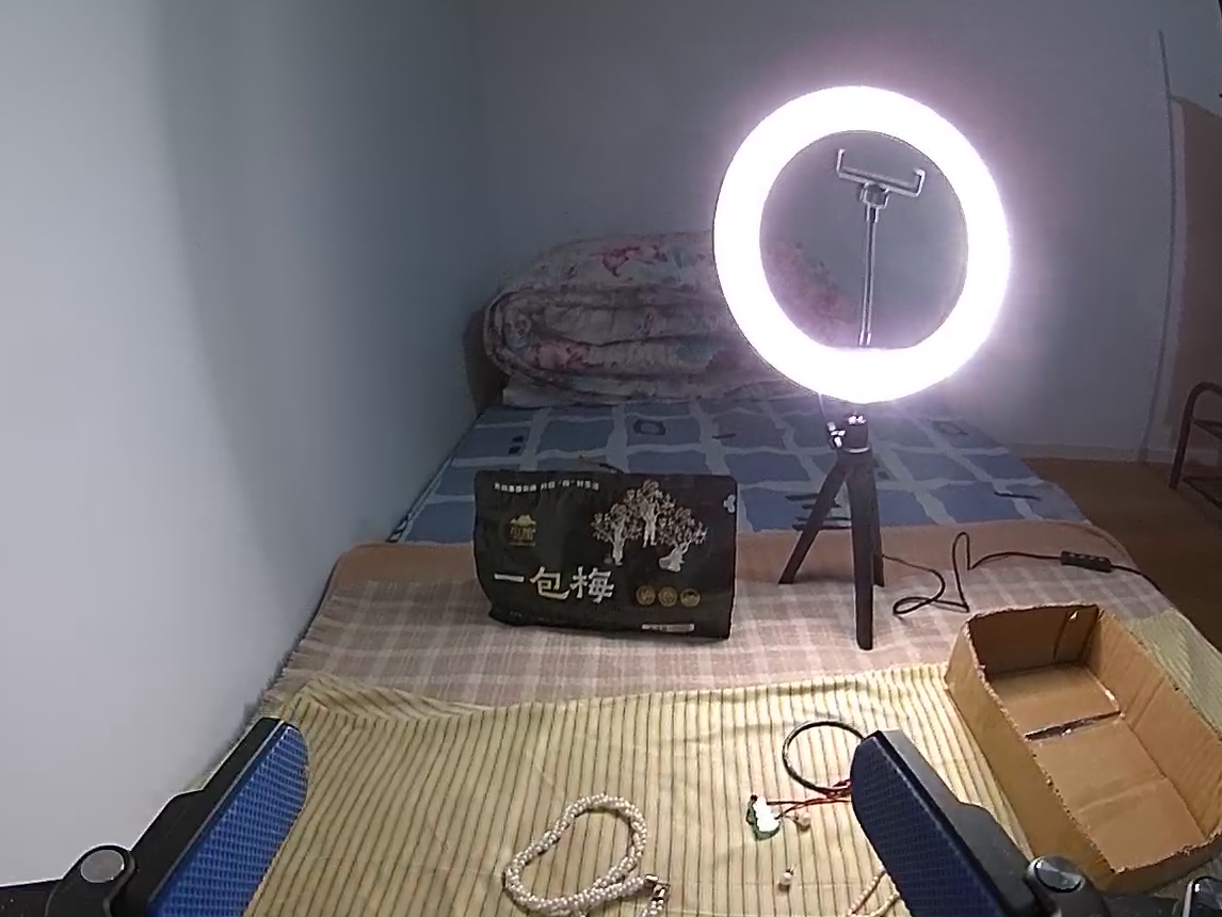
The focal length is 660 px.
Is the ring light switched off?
No, it's on.
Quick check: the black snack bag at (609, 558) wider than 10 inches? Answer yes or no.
no
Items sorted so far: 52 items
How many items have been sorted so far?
52 items
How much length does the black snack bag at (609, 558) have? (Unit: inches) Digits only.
9.4
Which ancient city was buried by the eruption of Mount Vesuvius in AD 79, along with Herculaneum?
Pompeii
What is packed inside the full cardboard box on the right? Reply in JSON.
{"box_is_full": false, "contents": null, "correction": "The cardboard box on the right is empty."}
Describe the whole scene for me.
A bed against a pale wall is covered with patterned sheets and cloths, with a floral quilt folded at the far end. A lit ring light on a tripod stands on it beside a black package with Chinese writing, and an open cardboard box is on the right. Beaded jewelry and a dark bangle-like ring lie on the striped cloth in front, between two blue-padded gripper jaws.
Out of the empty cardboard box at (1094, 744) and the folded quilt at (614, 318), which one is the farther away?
folded quilt
